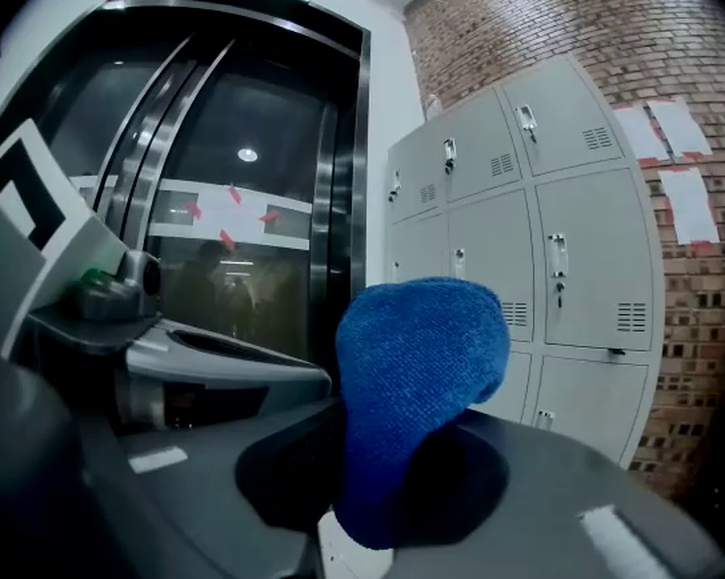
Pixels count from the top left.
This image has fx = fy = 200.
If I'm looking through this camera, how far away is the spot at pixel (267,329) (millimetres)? 841 millimetres.
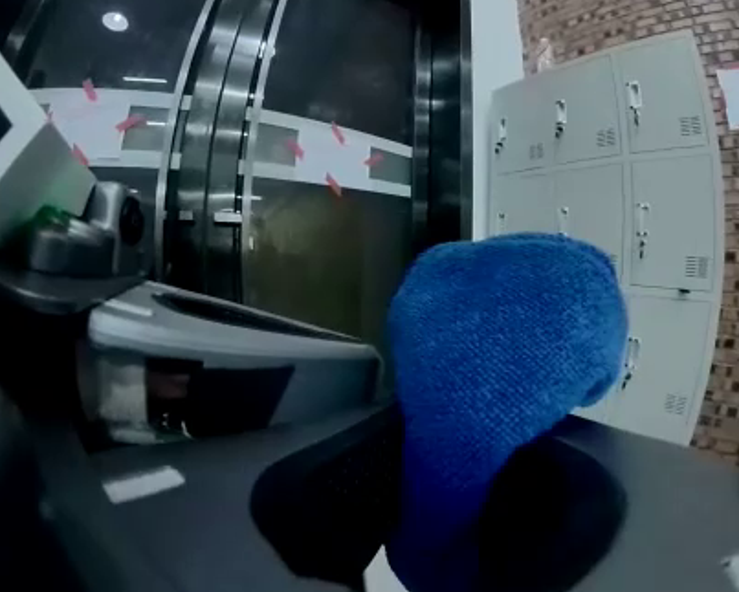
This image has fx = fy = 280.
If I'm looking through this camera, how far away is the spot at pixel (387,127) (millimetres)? 1114 millimetres.
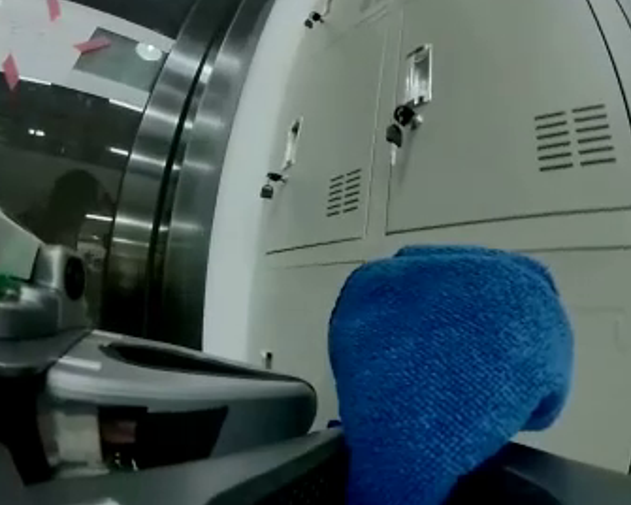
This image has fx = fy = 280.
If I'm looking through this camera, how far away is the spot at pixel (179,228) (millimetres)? 530 millimetres.
